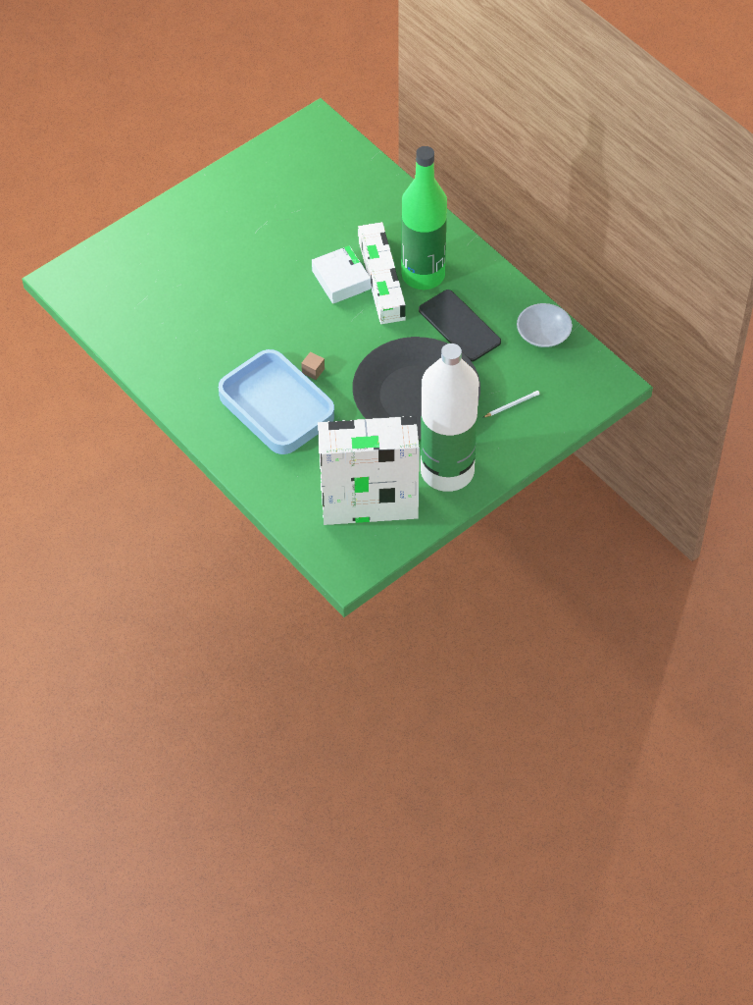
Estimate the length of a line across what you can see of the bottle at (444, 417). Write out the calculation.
True size ≈ 8.6 cm
Edges: (422, 417), (477, 418)
Size in pixels = √((477 − 422)² + (418 − 417)²) = 55 px
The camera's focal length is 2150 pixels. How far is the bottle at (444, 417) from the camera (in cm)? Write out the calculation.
Depth = focal length × true size / size in pixels = 2150 × 8.6 / 55 = 336.2 cm
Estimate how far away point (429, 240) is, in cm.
362.2
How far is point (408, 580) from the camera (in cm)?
426.0
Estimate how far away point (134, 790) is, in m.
4.01
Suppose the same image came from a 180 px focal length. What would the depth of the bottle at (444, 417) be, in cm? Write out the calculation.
Depth = focal length × true size / size in pixels = 180 × 8.6 / 55 = 28.1 cm
